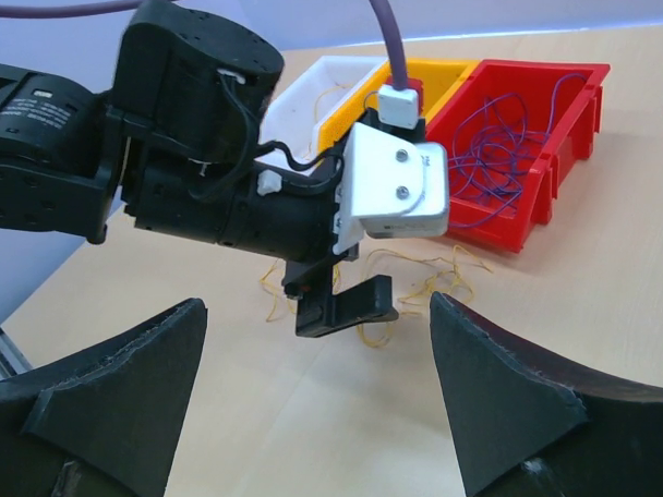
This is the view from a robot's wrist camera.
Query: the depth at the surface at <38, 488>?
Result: 67 millimetres
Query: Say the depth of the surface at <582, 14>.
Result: 541 millimetres
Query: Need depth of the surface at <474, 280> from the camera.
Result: 371 millimetres
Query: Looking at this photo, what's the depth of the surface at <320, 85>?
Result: 596 millimetres
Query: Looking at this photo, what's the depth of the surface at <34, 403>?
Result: 65 millimetres
